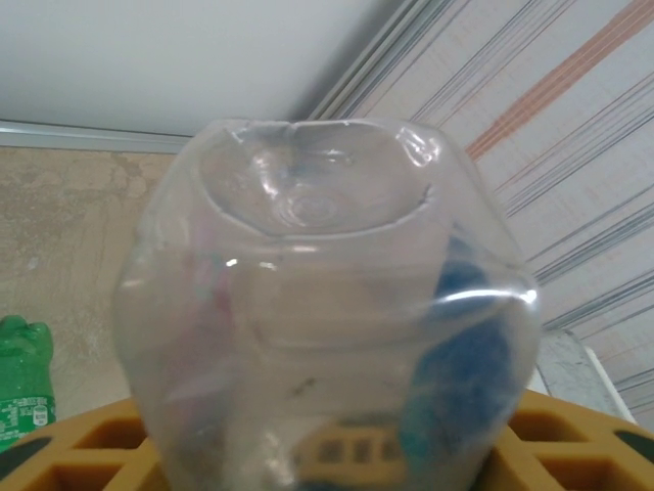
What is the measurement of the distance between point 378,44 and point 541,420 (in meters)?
0.760

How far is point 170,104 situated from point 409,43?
0.425 m

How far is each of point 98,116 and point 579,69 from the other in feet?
2.316

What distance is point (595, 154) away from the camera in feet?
1.837

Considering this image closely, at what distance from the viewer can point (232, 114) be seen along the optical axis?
759 millimetres

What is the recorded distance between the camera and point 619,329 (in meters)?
0.568

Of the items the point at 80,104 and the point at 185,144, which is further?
the point at 185,144

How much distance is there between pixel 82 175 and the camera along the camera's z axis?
490 millimetres

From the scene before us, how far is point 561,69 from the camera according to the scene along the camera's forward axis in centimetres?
57.1

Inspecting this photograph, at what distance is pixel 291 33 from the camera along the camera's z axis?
66.7 centimetres

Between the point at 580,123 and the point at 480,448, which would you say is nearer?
the point at 480,448

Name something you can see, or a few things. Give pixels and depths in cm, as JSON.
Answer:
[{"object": "green bottle", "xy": [20, 378], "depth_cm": 29.1}]

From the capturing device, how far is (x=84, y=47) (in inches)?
19.73

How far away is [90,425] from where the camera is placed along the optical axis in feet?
0.224

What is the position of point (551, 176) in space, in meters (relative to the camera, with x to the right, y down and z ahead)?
(0.345, -0.100, 0.596)

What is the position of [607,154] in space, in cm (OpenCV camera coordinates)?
(39.9, -12.3, 55.2)

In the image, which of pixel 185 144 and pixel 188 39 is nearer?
pixel 188 39

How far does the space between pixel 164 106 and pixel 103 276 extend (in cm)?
33.9
